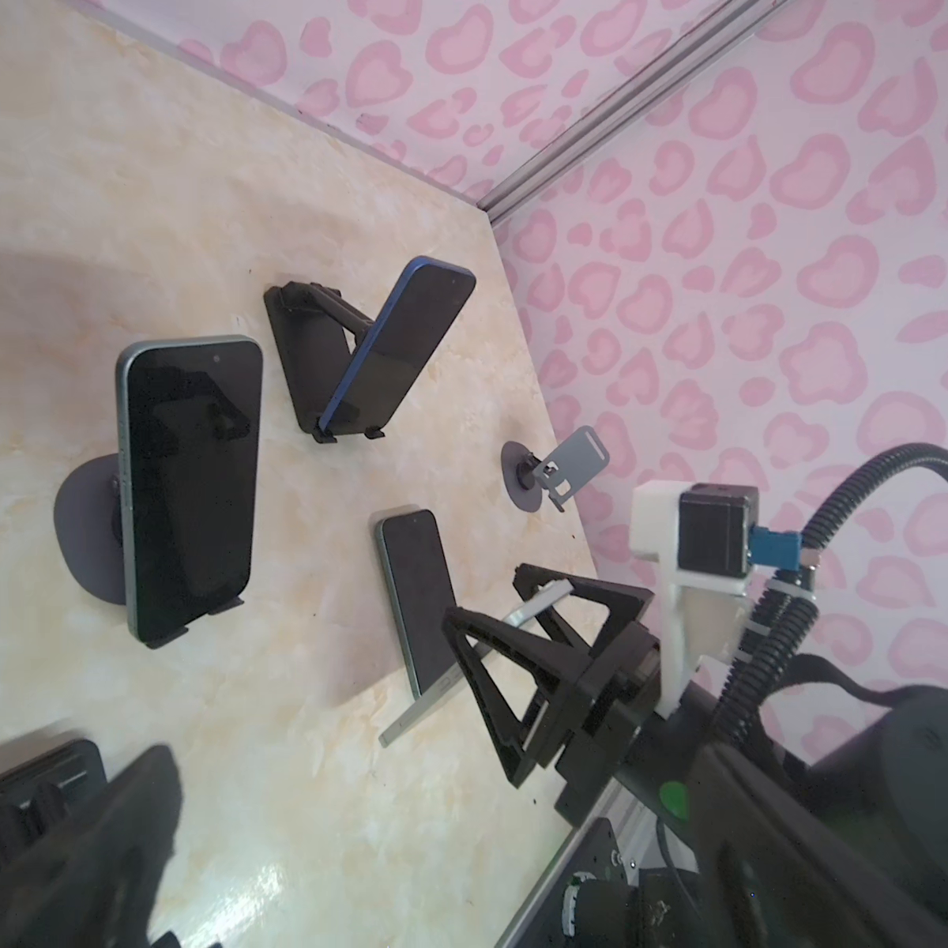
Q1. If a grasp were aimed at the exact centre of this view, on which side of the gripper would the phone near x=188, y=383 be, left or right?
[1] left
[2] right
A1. [1]

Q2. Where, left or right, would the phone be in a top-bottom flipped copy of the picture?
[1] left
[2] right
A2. [1]

